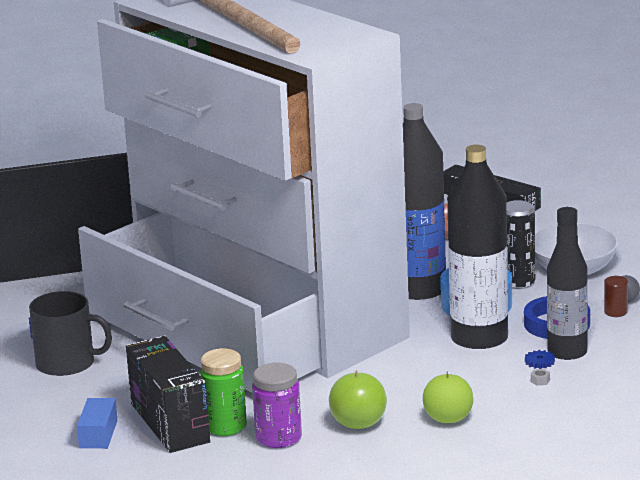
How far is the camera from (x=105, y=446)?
10.759 ft

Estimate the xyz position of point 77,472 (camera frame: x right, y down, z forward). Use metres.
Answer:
(-0.338, 0.324, 3.225)

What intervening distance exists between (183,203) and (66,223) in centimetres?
28.4

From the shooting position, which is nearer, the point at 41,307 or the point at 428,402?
the point at 428,402

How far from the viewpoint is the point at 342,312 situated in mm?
3418

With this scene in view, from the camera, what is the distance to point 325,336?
11.178ft

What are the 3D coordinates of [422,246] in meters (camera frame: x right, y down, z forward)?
(0.160, 0.010, 3.616)

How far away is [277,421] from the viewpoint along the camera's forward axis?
10.612 feet

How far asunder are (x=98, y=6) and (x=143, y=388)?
1.831 meters

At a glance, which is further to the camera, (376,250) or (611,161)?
(611,161)

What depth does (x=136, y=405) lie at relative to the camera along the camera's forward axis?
3.367 metres

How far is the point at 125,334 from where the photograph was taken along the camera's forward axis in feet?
11.795

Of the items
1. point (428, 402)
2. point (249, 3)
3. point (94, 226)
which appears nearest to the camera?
point (428, 402)

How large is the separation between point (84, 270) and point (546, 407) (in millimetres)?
772

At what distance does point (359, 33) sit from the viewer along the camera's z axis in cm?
334.9

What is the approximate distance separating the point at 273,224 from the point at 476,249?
304mm

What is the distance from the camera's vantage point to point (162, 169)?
355.3cm
